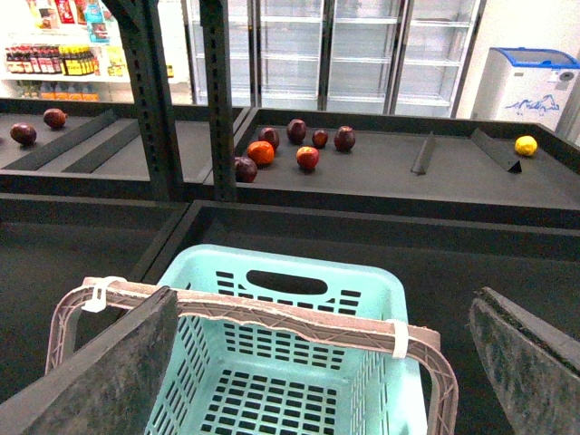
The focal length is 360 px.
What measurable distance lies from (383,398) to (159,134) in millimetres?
685

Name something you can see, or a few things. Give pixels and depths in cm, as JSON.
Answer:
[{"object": "basket", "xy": [290, 363], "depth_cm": 54.1}, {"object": "handle", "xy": [273, 317], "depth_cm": 26.0}, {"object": "dark upright post", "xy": [149, 91], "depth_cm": 73.4}]

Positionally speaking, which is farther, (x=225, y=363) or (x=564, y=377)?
(x=225, y=363)

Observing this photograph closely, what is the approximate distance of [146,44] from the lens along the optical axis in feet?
2.278

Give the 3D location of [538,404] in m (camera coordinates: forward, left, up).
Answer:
(0.076, -0.053, -0.039)

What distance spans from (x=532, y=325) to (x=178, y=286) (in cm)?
40.7

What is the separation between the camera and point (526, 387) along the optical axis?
79 mm

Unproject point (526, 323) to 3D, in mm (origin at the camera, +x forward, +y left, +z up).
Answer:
(84, -56, -24)

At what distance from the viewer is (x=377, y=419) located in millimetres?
353

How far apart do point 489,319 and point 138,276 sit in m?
0.634

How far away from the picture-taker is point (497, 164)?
4.263 ft

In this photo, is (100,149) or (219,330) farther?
(100,149)

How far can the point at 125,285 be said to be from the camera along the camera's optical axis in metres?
0.342

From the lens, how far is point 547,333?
0.081m

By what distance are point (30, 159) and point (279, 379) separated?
1.144m

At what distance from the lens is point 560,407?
0.234 ft

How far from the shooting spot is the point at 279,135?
1.569m
